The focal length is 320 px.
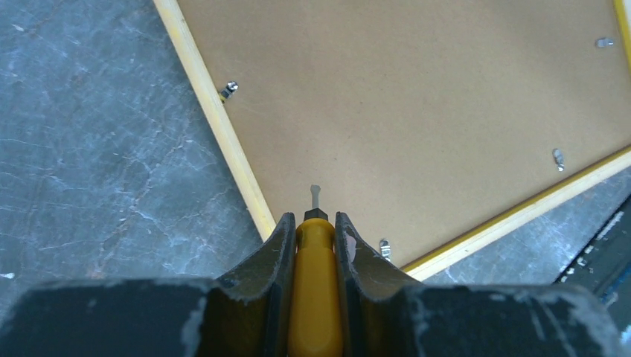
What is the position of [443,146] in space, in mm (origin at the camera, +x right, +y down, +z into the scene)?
(115, -30, 300)

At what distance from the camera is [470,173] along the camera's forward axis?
1.013 feet

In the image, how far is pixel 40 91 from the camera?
232 millimetres

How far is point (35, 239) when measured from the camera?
0.238 m

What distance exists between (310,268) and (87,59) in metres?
0.255

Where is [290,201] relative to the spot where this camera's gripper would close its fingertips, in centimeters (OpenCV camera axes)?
(-2.3, 0.0, 12.2)

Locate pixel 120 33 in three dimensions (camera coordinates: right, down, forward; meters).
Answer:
(-0.152, -0.111, 0.242)

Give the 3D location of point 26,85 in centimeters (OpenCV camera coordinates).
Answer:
(-21.2, -6.8, 23.0)

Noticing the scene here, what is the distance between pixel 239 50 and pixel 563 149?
337 millimetres

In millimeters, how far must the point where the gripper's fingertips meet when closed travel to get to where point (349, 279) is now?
75

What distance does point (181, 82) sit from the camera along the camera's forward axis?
0.835ft

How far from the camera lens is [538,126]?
0.324 m

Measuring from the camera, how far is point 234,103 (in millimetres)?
255

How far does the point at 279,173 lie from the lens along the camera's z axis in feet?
0.878

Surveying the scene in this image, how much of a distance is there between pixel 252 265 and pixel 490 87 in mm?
307

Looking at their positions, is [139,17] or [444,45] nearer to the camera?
[139,17]

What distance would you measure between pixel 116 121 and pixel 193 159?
0.062 m

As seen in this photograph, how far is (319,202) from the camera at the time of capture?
0.892 feet

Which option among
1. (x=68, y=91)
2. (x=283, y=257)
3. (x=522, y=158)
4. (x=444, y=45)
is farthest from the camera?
(x=522, y=158)

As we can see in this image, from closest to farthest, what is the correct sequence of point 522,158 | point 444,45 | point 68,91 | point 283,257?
point 283,257, point 68,91, point 444,45, point 522,158

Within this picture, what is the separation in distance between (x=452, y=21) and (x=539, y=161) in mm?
166

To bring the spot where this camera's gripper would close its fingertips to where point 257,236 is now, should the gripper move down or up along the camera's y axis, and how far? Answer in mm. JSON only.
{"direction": "down", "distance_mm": 30}

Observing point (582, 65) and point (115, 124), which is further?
point (582, 65)

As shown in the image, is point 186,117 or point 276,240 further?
point 186,117

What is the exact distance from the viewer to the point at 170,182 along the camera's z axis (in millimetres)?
257

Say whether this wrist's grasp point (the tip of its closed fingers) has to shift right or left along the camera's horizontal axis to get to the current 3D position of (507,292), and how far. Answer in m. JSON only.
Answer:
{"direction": "right", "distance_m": 0.021}

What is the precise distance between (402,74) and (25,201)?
1.034ft
